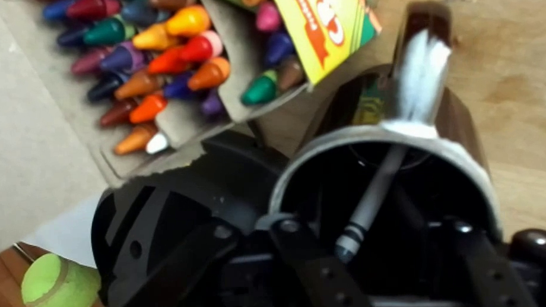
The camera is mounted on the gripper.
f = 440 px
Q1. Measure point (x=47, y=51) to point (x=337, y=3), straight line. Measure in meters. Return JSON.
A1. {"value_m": 0.102}

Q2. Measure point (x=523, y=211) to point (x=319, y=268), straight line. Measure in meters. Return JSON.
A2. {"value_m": 0.155}

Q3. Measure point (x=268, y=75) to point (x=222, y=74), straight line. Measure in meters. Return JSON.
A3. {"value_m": 0.015}

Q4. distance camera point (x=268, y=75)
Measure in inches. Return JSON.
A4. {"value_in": 5.5}

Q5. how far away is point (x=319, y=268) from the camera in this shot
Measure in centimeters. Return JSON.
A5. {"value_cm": 9.9}

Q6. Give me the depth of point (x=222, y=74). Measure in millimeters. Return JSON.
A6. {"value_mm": 132}

